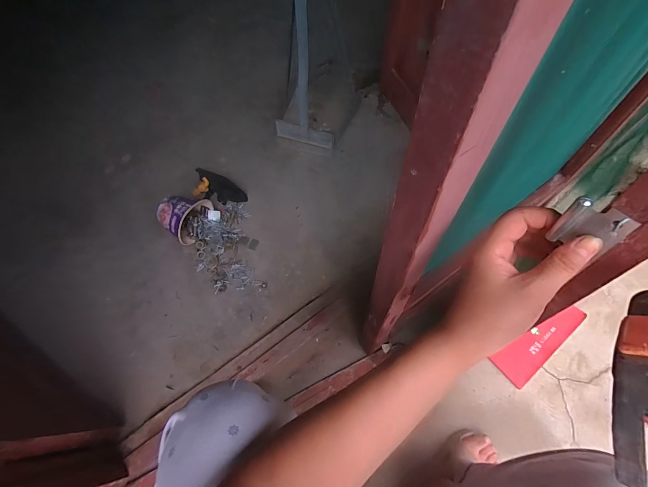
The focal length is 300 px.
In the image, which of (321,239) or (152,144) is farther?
(152,144)

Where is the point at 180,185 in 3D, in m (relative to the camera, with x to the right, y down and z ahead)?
(-0.519, -0.209, 1.104)

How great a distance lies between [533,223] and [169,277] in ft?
3.03

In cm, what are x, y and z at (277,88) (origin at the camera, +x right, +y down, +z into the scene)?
(-17.6, -58.3, 114.5)

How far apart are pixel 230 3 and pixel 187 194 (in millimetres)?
1061

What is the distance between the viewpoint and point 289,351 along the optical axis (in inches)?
30.29

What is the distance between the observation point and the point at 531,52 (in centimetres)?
15.7

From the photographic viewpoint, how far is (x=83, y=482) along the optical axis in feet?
1.87

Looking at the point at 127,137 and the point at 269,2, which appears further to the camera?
the point at 269,2

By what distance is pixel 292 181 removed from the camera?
3.495 ft

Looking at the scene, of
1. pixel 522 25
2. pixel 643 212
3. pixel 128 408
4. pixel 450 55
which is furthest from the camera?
pixel 128 408

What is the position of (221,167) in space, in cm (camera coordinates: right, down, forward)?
(-37.3, -27.7, 111.1)

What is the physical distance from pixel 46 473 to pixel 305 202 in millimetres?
836

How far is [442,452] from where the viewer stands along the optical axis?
659 millimetres

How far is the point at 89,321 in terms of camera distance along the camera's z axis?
984 millimetres

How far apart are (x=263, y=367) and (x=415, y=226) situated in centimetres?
62.4

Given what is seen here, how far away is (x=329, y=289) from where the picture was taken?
850 millimetres

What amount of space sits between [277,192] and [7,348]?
2.820ft

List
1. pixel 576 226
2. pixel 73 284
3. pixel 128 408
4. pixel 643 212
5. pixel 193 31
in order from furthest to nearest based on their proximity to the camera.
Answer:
pixel 193 31
pixel 73 284
pixel 128 408
pixel 576 226
pixel 643 212

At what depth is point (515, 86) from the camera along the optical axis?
174 millimetres

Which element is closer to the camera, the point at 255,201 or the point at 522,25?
the point at 522,25

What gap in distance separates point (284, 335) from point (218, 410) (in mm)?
483

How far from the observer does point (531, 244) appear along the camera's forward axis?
0.28 metres
